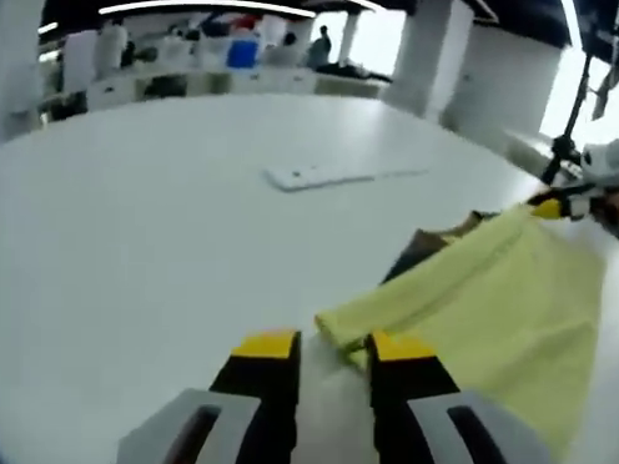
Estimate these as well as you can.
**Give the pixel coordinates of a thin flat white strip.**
<325, 174>

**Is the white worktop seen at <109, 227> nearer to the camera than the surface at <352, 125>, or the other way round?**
white worktop seen at <109, 227>

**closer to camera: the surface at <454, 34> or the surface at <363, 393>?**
surface at <363, 393>

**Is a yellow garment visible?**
yes

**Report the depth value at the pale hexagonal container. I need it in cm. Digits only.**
not in view

